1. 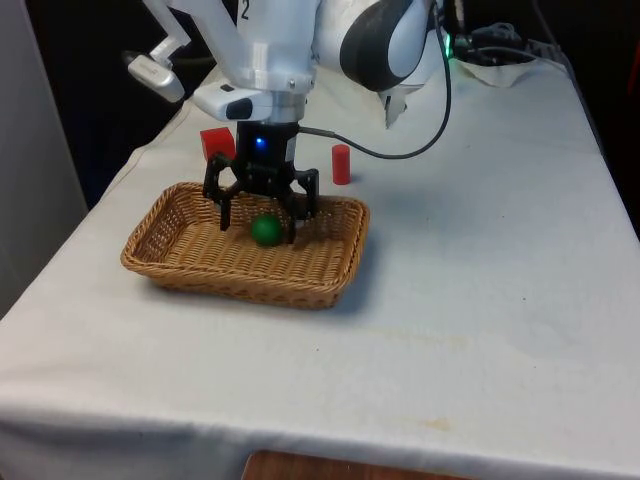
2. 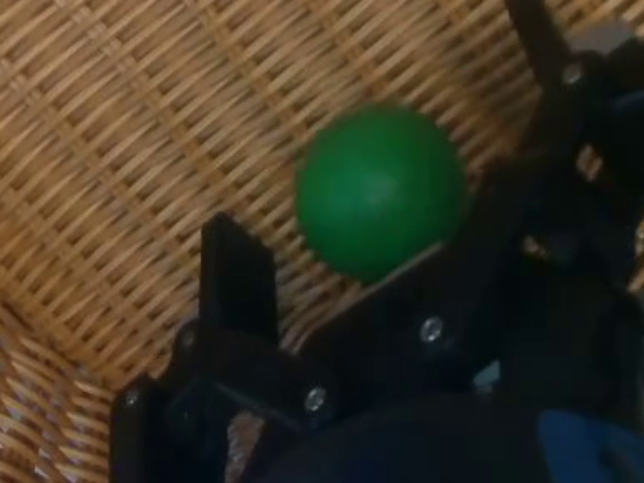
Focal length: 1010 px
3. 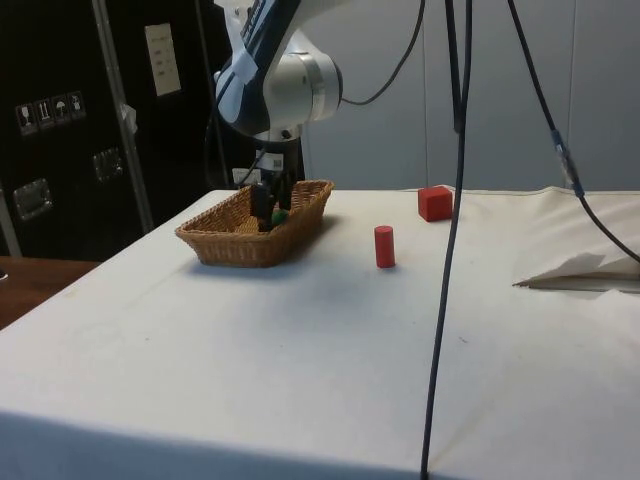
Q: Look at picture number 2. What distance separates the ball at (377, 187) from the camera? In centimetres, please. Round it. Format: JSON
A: {"estimate_cm": 25}
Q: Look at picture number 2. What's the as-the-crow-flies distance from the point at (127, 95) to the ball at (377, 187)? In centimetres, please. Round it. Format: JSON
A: {"estimate_cm": 7}
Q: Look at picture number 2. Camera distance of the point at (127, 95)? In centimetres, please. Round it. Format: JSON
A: {"estimate_cm": 27}
